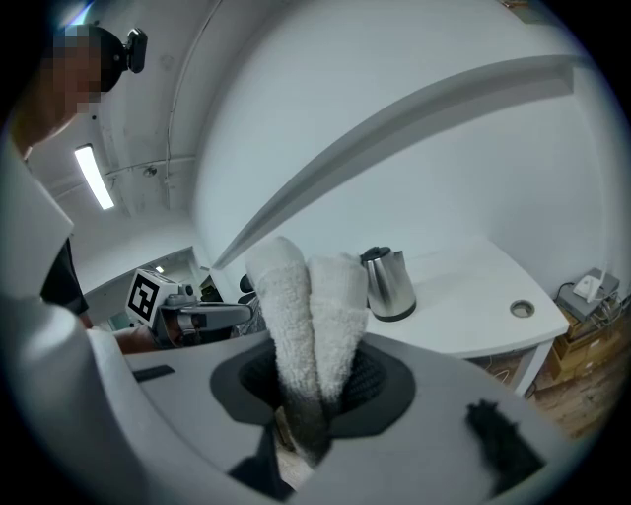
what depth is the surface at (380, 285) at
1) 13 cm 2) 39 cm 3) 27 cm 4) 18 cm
2) 39 cm
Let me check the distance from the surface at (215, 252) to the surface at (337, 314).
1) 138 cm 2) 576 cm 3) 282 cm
3) 282 cm
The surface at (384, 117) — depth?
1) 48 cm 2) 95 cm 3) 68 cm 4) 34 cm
1) 48 cm
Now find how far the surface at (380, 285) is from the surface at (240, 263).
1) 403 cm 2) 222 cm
2) 222 cm
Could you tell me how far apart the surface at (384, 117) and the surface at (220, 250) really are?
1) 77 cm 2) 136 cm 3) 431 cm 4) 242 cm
4) 242 cm
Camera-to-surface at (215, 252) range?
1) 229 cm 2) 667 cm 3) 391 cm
1) 229 cm
